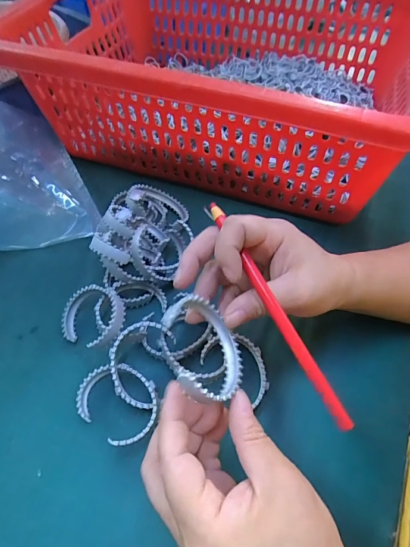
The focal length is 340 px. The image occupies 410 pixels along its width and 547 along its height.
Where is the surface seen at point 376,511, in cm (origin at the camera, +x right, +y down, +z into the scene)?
(12.1, 16.7, 23.9)

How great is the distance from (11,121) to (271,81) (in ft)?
1.068

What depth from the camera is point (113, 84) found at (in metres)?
0.302

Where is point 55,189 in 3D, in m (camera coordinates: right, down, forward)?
(-0.167, -0.094, 0.388)

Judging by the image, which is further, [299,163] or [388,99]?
[388,99]

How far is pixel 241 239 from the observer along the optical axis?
0.225 metres

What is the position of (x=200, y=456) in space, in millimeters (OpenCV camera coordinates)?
(-2, 115, 217)

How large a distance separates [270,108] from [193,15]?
359 mm

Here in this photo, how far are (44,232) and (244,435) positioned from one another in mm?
304

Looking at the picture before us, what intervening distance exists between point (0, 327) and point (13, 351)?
28mm

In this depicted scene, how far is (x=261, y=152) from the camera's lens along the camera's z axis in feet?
1.078

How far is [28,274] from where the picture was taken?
1.172 ft

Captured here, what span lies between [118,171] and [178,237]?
0.161 m

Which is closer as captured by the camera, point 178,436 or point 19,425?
point 178,436

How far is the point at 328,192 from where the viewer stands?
341 millimetres

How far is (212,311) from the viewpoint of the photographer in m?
0.238

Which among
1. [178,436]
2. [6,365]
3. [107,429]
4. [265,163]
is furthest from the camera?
[265,163]

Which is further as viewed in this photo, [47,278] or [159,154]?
[159,154]

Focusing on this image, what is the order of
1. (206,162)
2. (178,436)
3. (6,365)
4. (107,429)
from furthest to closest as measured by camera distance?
(206,162)
(6,365)
(107,429)
(178,436)

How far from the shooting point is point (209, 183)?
0.404 meters

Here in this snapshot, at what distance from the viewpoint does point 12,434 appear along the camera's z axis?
276 mm

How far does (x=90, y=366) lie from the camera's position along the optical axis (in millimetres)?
302

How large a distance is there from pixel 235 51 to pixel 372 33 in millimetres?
205
